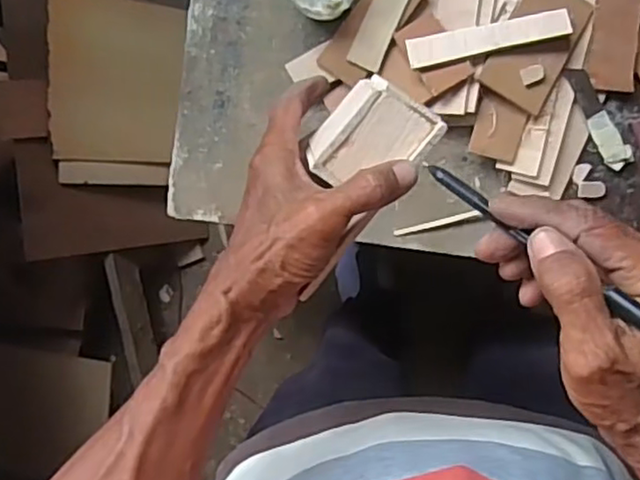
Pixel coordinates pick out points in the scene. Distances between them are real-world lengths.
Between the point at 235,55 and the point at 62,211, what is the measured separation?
521 millimetres

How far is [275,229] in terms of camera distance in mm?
343

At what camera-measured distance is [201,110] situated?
0.64 meters

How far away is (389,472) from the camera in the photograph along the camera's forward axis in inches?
15.26

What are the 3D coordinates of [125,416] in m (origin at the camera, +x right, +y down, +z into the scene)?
(-0.092, 0.084, 0.333)

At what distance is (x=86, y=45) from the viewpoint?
987 mm

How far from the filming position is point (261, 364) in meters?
1.23

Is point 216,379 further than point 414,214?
No

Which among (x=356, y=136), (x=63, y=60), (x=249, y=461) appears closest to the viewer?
(x=356, y=136)

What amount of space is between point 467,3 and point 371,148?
0.28 meters

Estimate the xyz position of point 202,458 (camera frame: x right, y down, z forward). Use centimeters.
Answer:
(-5.7, 10.8, 34.4)

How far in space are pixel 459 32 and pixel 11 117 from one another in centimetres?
70.9

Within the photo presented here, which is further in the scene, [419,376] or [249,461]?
[419,376]

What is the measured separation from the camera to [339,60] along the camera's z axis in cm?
59.1

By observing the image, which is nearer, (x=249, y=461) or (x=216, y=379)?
(x=216, y=379)

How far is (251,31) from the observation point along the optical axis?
619 mm

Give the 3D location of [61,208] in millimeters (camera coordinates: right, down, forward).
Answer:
(-385, -50, 1026)

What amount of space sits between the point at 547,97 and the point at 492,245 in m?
0.29

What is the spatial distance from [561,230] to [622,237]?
26 mm

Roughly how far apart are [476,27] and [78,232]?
72.1 cm

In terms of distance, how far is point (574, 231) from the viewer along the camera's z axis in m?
0.29

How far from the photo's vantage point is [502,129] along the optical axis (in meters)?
0.57

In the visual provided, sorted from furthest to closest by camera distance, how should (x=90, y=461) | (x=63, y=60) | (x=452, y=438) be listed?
(x=63, y=60) → (x=452, y=438) → (x=90, y=461)
